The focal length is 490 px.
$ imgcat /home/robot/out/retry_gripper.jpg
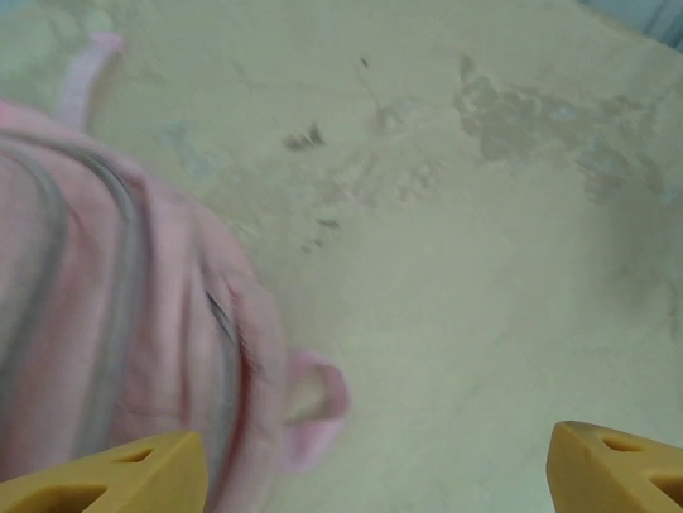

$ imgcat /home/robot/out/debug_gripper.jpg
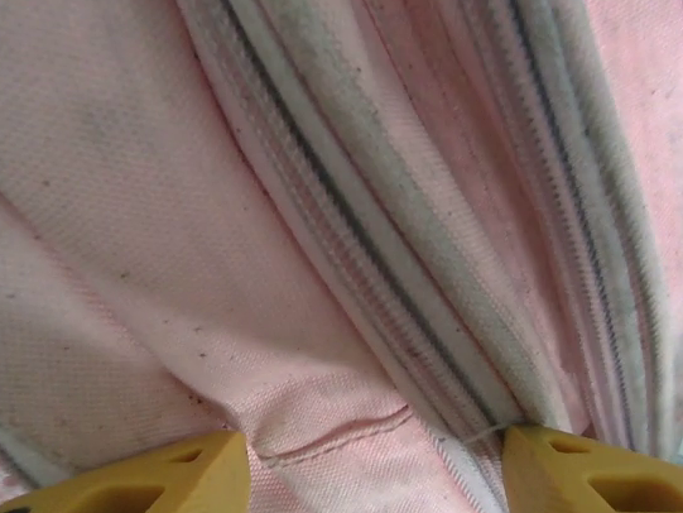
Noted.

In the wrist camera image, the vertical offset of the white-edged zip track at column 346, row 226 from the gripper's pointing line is 46mm up.
